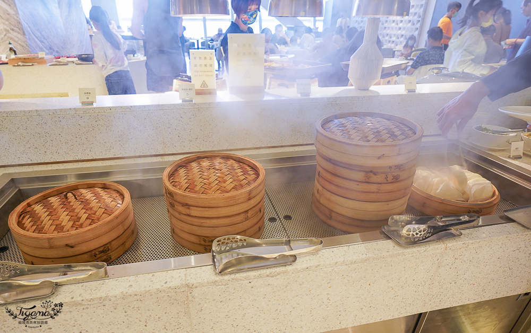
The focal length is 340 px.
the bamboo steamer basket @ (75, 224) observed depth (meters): 0.763
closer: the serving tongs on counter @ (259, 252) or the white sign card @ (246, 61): serving tongs on counter
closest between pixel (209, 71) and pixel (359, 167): pixel (359, 167)
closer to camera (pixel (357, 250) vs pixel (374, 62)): pixel (357, 250)
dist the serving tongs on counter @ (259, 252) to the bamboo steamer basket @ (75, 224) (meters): 0.418
